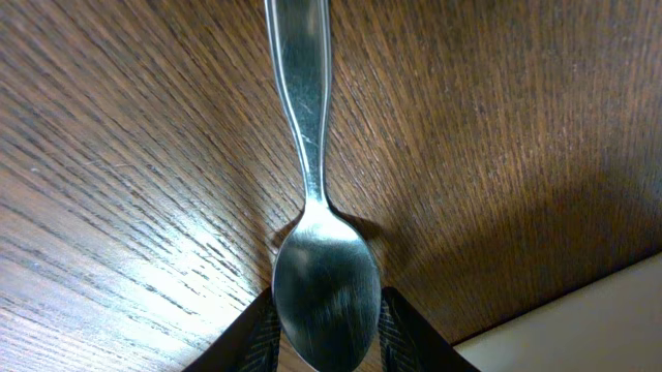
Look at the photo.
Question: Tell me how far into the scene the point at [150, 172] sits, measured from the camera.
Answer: around 6.7 cm

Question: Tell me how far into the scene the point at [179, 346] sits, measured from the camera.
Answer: around 10.1 cm

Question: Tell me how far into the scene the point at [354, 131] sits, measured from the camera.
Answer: around 7.1 cm

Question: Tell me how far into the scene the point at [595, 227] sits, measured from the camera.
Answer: around 10.9 cm

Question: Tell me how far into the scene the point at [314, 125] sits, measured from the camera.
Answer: around 6.6 cm

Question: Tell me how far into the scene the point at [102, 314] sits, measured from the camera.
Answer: around 8.7 cm

